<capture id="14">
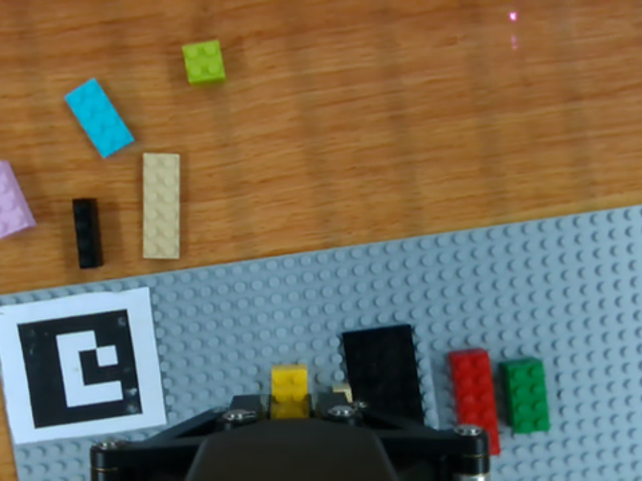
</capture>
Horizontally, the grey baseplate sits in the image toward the right.
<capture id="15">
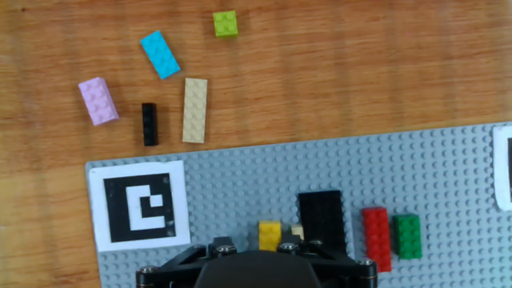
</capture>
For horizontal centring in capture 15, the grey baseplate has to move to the left.
